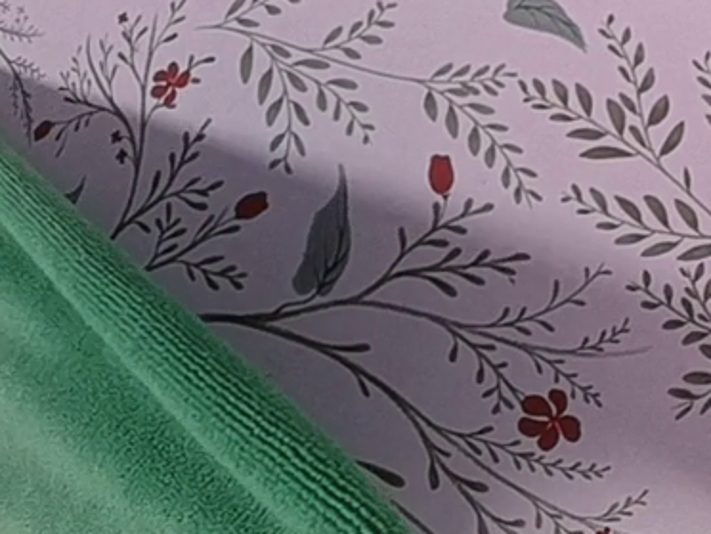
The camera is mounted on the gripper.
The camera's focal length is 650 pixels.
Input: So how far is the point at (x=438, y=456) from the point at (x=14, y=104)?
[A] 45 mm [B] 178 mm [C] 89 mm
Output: [B] 178 mm
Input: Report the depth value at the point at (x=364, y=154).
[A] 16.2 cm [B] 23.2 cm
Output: [A] 16.2 cm
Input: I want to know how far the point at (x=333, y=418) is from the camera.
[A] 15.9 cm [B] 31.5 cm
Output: [A] 15.9 cm
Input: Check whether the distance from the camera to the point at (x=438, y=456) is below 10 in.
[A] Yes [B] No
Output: [A] Yes
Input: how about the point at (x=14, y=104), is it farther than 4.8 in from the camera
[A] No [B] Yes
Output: [B] Yes
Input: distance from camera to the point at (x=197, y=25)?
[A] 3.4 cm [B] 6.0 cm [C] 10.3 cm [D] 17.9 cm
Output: [D] 17.9 cm
